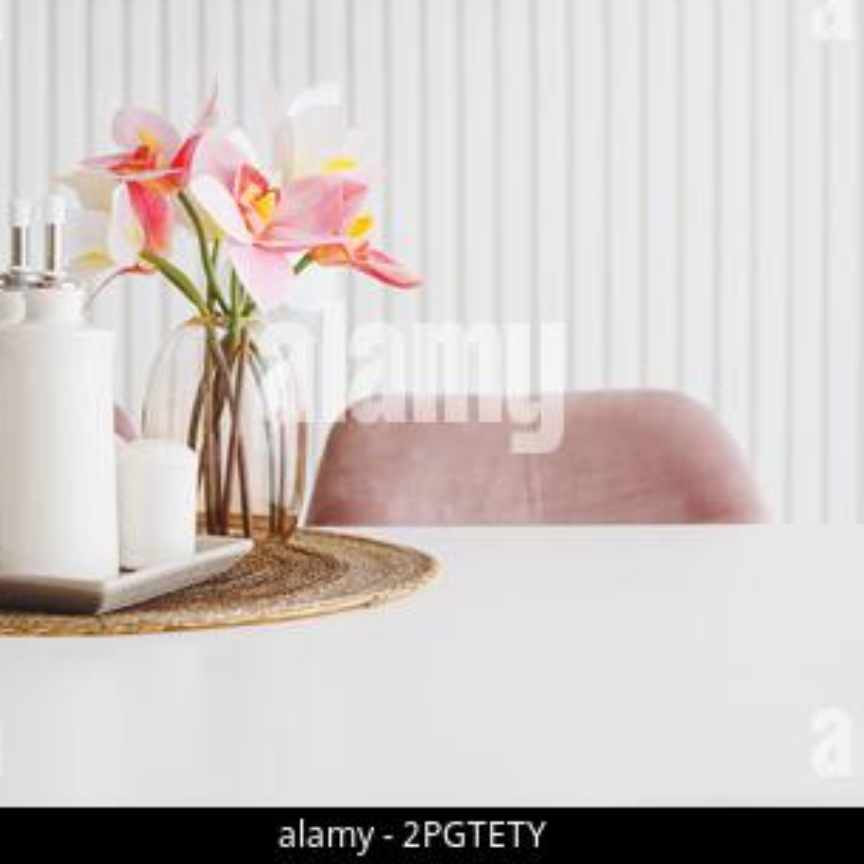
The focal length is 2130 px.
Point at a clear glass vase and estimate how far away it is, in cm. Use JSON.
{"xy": [233, 426], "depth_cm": 144.8}
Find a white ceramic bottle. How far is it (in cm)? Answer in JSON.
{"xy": [52, 437], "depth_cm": 118.2}
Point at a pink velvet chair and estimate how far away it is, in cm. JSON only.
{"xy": [553, 482], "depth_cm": 203.0}
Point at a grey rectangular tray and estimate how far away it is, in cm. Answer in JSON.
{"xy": [26, 587], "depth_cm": 117.4}
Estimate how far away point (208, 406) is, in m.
1.449
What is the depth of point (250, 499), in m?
1.454
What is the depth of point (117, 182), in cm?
140.4
